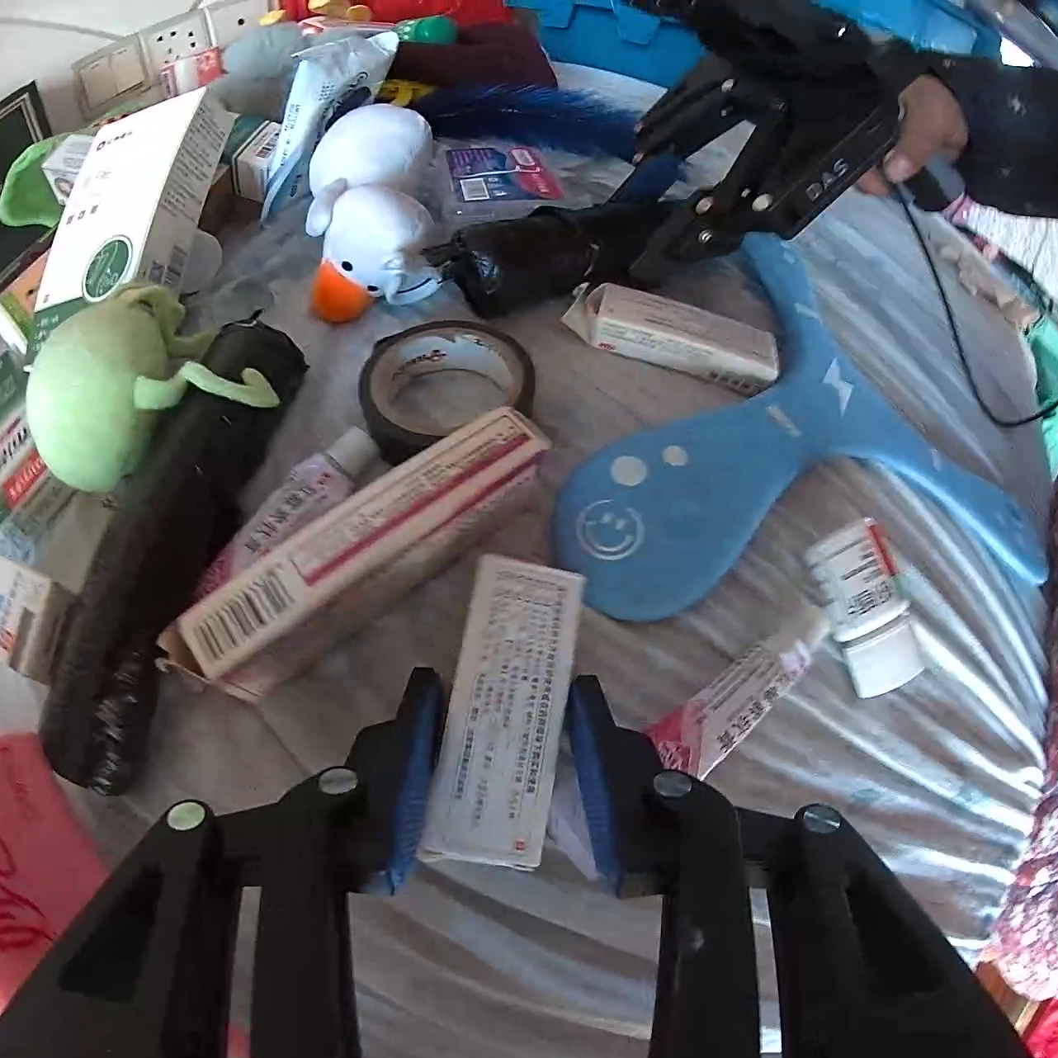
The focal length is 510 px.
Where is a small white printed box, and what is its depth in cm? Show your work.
Pixel: (512, 709)
Endpoints: (449, 706), (563, 727)
Size in pixels = sqrt((563 - 449)**2 + (727 - 706)**2) = 116 px
True size ~ 2.6 cm
Depth = focal length * true size / size in pixels = 510 * 2.6 / 116 = 11.4 cm
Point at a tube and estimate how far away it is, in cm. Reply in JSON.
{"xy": [740, 693], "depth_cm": 12.1}
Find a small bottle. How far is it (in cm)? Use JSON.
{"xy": [866, 595], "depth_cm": 12.0}
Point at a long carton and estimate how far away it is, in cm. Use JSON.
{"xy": [370, 544], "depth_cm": 11.2}
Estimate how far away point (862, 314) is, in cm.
21.1
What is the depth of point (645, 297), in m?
0.174
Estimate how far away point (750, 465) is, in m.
0.148
